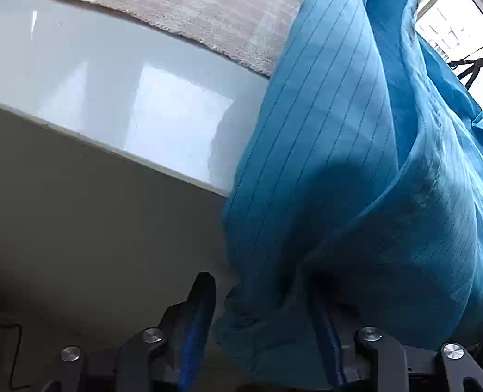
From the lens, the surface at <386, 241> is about 8.3 cm away.
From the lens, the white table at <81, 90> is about 8.1 cm away.
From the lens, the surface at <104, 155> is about 7.7 cm away.
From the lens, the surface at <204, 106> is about 10.3 cm away.
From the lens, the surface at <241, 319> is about 11.1 cm away.
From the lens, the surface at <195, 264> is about 11.5 cm away.
